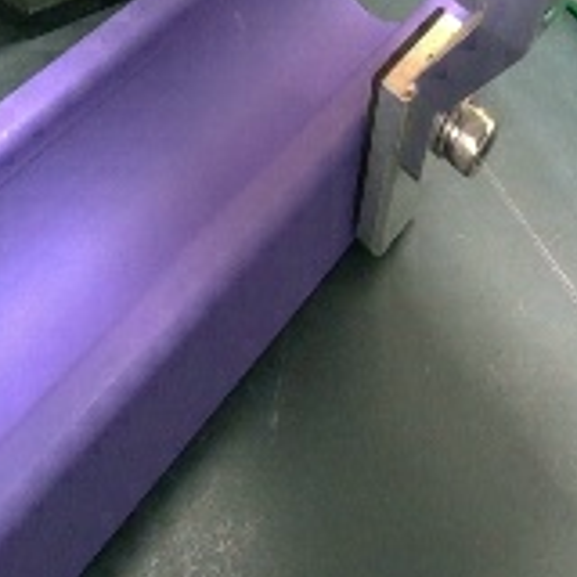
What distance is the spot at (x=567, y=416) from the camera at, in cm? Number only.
12.7

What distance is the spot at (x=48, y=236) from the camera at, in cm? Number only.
12.5

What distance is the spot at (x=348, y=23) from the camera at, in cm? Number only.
16.3

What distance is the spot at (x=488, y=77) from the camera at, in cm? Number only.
10.8

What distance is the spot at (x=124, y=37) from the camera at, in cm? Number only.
13.2

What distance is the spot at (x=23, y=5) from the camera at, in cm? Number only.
16.3

